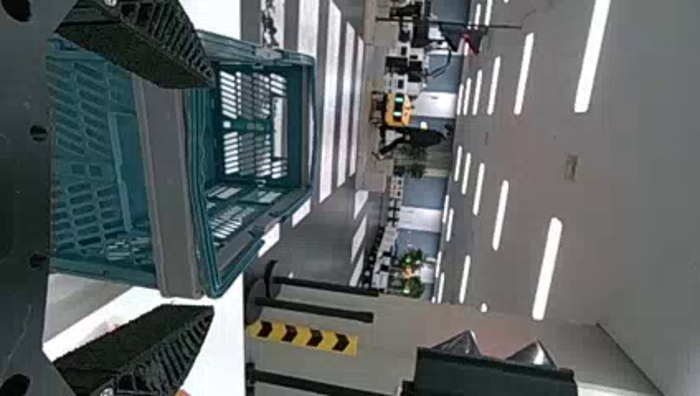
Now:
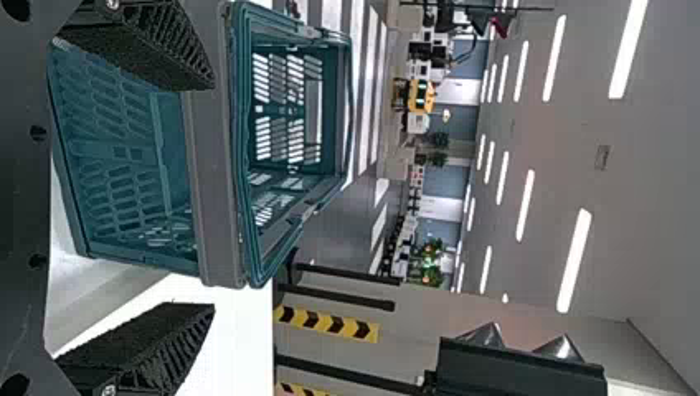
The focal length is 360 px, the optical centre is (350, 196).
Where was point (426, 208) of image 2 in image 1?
[406, 219]
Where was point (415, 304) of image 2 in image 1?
[393, 315]
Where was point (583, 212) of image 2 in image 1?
[554, 221]
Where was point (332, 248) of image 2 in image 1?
[311, 260]
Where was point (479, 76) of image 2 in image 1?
[455, 90]
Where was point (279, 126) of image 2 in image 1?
[247, 141]
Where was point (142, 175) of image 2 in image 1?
[101, 191]
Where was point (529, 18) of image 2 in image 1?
[499, 36]
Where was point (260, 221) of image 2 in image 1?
[223, 234]
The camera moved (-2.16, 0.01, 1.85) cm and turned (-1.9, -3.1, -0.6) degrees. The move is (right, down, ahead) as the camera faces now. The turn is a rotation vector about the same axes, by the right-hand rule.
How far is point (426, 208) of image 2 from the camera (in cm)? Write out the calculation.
Match in image 1: (406, 219)
Lens distortion: small
Without the rotation = (406, 219) rotated by (1.9, 3.1, 0.6) degrees = (426, 208)
Parallax in x = 426 − 426 = 0 px, too small to triangulate
Depth ≈ 1178.6 cm
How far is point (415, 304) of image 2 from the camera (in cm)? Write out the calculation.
Match in image 1: (393, 315)
Lens distortion: small
Without the rotation = (393, 315) rotated by (1.9, 3.1, 0.6) degrees = (411, 303)
Parallax in x = 411 − 415 = -4 px, too small to triangulate
Depth ≈ 288.3 cm
